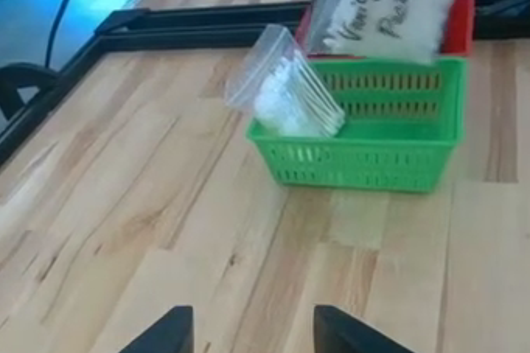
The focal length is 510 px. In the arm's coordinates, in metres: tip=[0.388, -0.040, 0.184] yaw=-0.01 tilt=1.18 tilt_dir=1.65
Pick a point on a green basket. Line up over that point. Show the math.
Green basket: at (403, 98)
Spot straight below the gripper: below the picture
Gap right in the picture: about 0.125 m
Gap up in the picture: about 0.333 m
Picture right, in the arm's axes = (cos(yaw), sin(yaw)) = (cos(-0.01), sin(-0.01)) = (1.000, -0.010)
Picture up, in the arm's axes = (-sin(yaw), cos(yaw)) = (0.010, 1.000)
Move = gap right * picture right + gap up * picture up = 0.125 * (1.000, -0.010) + 0.333 * (0.010, 1.000) = (0.128, 0.332) m
Goal = tip + move = (0.388, -0.040) + (0.128, 0.332) = (0.516, 0.292) m
Distance to move = sqrt(0.128^2 + 0.332^2) = 0.356 m
Already lined up (within 0.02 m)? 0.356 >= 0.02, so no
